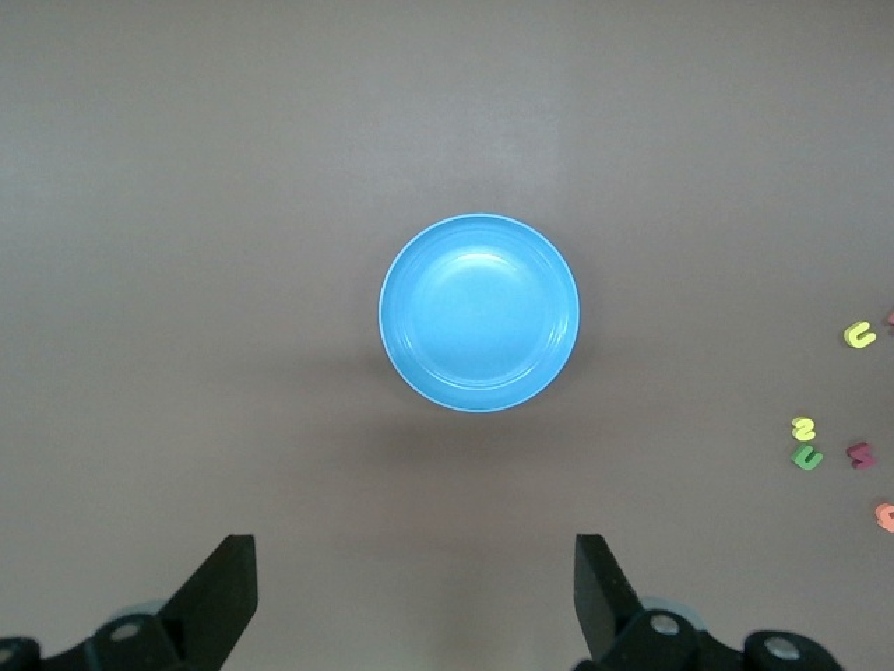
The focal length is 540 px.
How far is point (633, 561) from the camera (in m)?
0.60
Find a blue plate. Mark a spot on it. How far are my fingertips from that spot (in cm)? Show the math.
Where the fingertips would meet: at (417, 546), depth ≈ 16.4 cm
Blue plate: at (479, 312), depth ≈ 55.0 cm
Forward = object depth - fingertip depth = 55.0 - 16.4 = 38.6 cm
Right of the fingertips ≈ 3.9 cm
Down from the fingertips ≈ -9.2 cm
Straight-line distance = √(forward² + right² + down²) = √(38.6² + 3.9² + (-9.2)²) = 39.9 cm
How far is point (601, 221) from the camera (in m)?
0.54
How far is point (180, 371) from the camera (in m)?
0.57
